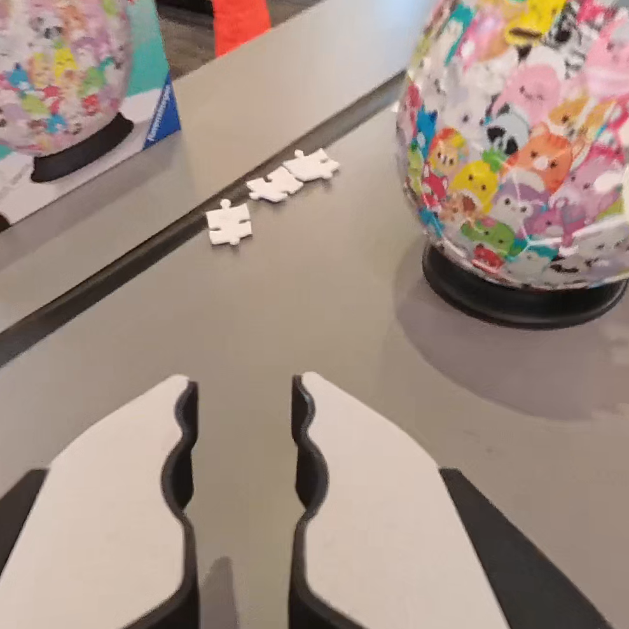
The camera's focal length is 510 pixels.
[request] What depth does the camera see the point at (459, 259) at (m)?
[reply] 0.227 meters
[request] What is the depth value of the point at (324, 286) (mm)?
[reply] 271 millimeters
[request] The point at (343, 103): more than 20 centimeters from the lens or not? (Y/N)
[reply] Y
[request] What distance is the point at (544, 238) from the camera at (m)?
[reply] 0.193 meters
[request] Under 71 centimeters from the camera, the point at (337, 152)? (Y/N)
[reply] Y
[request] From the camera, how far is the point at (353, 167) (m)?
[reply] 0.350 meters
